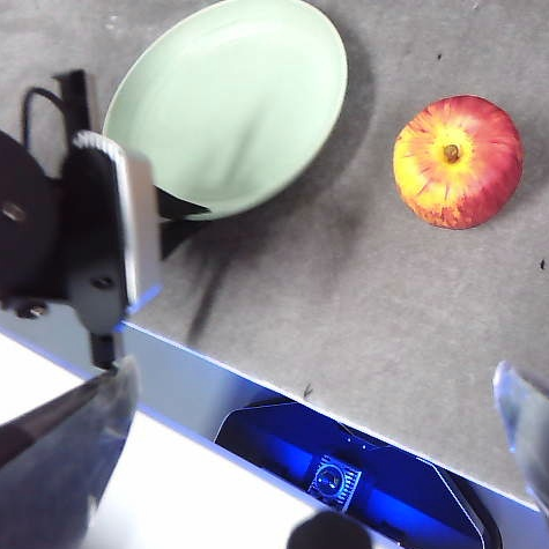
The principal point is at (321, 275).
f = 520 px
Prompt: Along the camera axes (x right, y down, z forward), how far is the apple from the camera in each direction? Give signed values in meters.
Response: (0.073, -0.059, 0.276)

